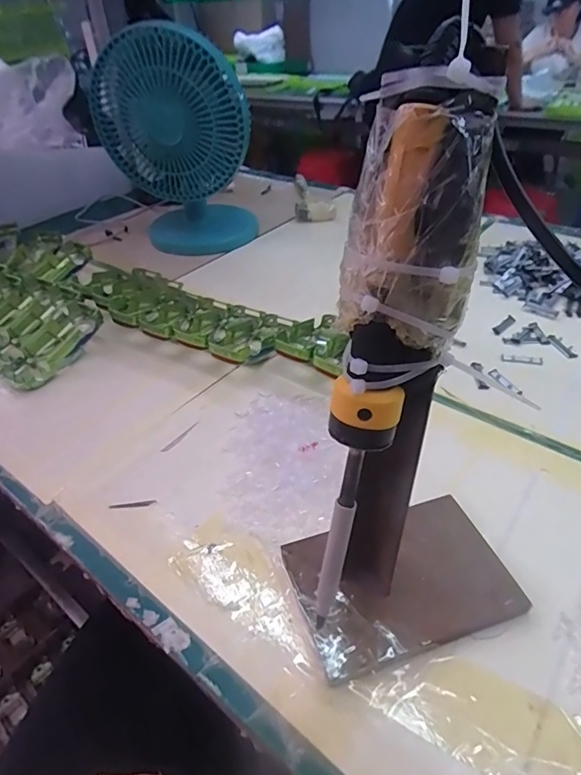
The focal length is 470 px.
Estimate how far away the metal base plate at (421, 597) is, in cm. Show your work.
Edge pixels: (306, 622), (495, 553)
True size ≈ 14.4 cm
Size in pixels = √((495 − 306)² + (622 − 553)²) = 201 px
Distance from the camera = focal length × true size / size in pixels = 470 × 14.4 / 201 = 33.7 cm
